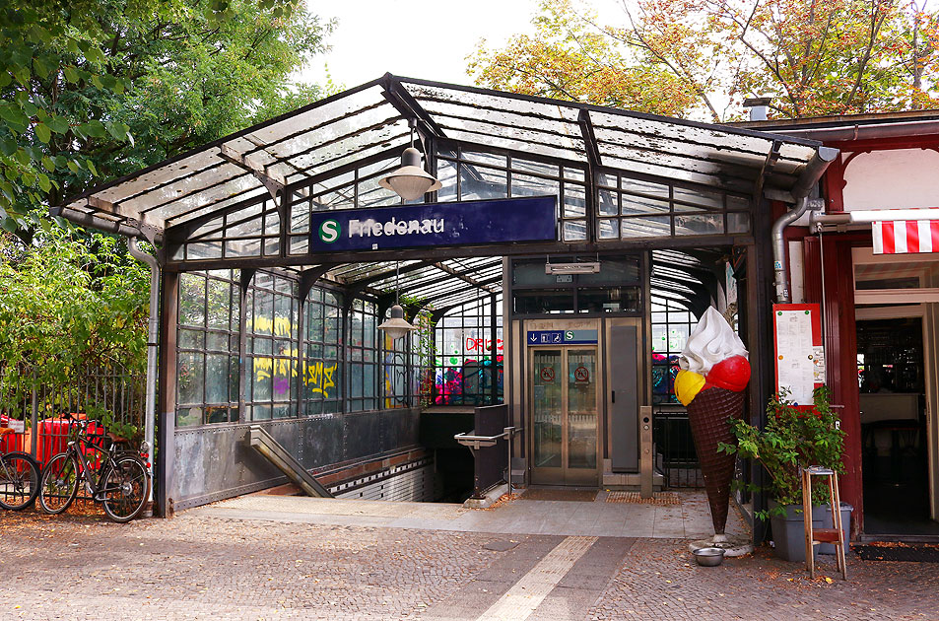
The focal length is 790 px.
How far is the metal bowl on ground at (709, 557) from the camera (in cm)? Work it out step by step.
Edge pixels: (693, 555), (724, 555)
Actual size ≈ 25.9 cm
Size in the image = 724 - 693 = 31 px
Depth = focal length * actual size / size in the image = 790 * 25.9 / 31 = 660.0 cm
